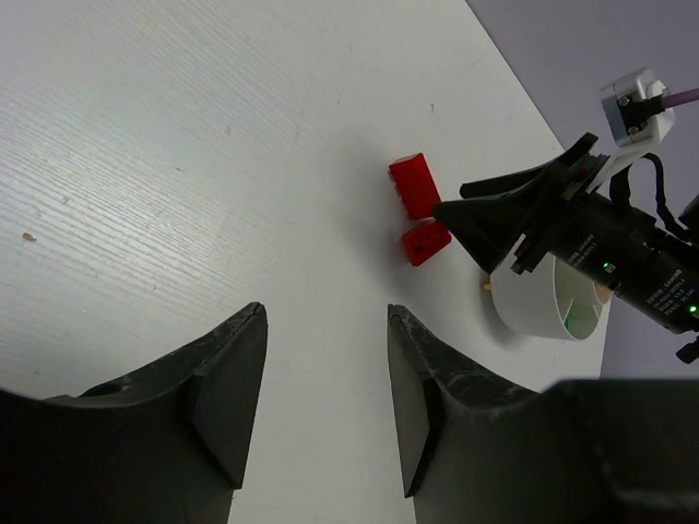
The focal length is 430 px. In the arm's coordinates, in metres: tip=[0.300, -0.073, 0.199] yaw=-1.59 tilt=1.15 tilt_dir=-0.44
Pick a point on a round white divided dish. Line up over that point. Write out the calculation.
Round white divided dish: pixel (524, 311)
Spot straight below the gripper: (150, 310)
Error right in the picture ≈ 0.395 m
Error up in the picture ≈ -0.003 m
Picture right, in the arm's axes = (cos(yaw), sin(yaw)) = (cos(-1.59), sin(-1.59)) = (-0.019, -1.000)
Picture up, in the arm's axes = (-sin(yaw), cos(yaw)) = (1.000, -0.019)
Move = error right × picture right + error up × picture up = 0.395 × (-0.019, -1.000) + (-0.003) × (1.000, -0.019) = (-0.011, -0.395) m
Target = tip + move = (0.300, -0.073) + (-0.011, -0.395) = (0.289, -0.468) m
Distance to move = √((-0.011)² + (-0.395)²) = 0.395 m
Lined up before moving (within 0.02 m)? 0.395 ≥ 0.02, so no
